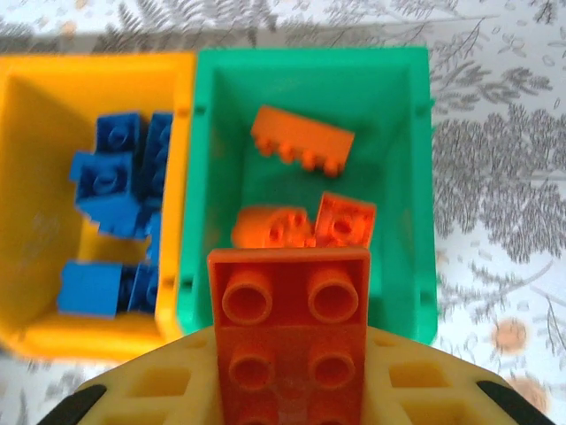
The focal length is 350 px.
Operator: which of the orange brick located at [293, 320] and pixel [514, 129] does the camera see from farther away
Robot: Pixel [514, 129].
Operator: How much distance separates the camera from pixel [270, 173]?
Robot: 248 millimetres.
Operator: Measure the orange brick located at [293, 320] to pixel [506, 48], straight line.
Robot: 276 millimetres.
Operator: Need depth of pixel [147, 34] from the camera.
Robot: 280 millimetres.
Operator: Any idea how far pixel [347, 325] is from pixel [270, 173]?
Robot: 188 millimetres.
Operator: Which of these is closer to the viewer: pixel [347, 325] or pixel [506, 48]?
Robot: Pixel [347, 325].
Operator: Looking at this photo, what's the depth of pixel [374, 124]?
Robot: 240 millimetres.
